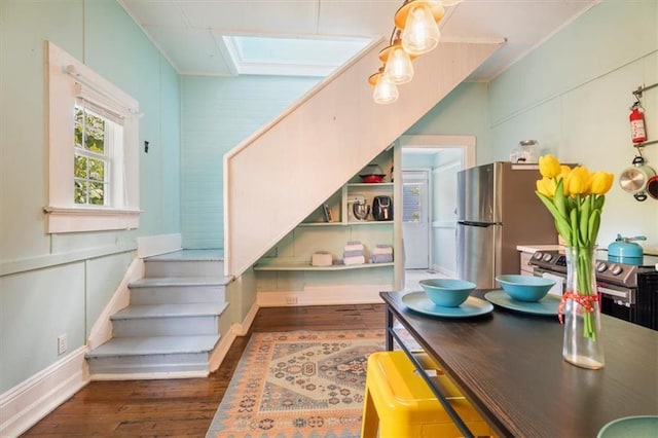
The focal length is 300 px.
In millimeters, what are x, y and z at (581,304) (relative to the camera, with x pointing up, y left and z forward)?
(-204, -601, 723)

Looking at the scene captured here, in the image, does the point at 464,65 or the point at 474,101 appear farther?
the point at 474,101

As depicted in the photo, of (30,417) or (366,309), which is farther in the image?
(366,309)

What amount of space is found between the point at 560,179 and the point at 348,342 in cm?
239

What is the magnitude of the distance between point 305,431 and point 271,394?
16.6 inches

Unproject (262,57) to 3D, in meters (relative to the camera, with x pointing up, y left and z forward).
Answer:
(2.09, 0.86, 3.93)

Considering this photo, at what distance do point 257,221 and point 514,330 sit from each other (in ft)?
7.69

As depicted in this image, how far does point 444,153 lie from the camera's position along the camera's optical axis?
615 centimetres

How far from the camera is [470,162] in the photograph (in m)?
4.12

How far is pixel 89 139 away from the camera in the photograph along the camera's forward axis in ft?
7.79

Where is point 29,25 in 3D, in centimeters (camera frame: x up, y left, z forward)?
(112, 174, 176)

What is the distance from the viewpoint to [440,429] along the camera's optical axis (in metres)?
0.98

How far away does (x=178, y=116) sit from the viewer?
12.7 feet

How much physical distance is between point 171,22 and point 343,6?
166 cm

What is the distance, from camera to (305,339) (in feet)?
9.32

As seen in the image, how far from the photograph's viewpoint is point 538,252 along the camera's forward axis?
243 cm

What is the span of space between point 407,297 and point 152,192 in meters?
3.03

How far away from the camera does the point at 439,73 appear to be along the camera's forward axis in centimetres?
317

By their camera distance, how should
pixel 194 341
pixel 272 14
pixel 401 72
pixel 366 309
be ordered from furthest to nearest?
pixel 366 309, pixel 272 14, pixel 194 341, pixel 401 72

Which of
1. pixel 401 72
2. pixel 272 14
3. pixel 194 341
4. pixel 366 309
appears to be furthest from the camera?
pixel 366 309

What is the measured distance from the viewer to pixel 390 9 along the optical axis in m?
2.76

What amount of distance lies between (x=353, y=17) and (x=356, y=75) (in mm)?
493

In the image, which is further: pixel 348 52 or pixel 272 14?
pixel 348 52
